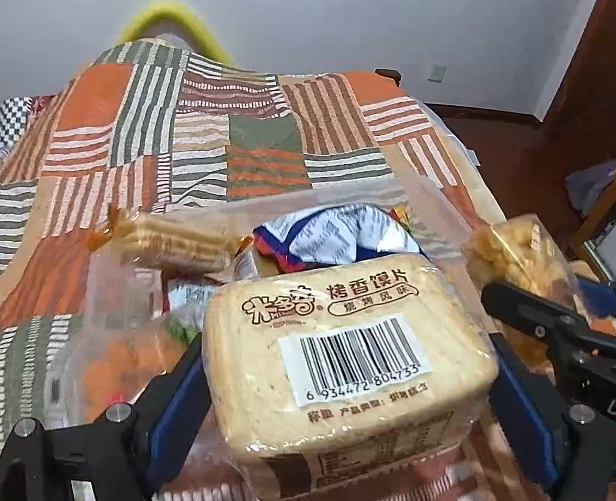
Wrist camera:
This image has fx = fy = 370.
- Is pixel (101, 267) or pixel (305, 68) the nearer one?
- Pixel (101, 267)
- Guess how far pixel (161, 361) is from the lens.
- Roughly 14.6 centimetres
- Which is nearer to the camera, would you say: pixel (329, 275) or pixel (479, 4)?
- Pixel (329, 275)
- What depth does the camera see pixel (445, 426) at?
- Roughly 8.8 centimetres
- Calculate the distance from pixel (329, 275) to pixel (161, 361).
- Roughly 9.0 centimetres
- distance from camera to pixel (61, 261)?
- Roughly 32.1 centimetres
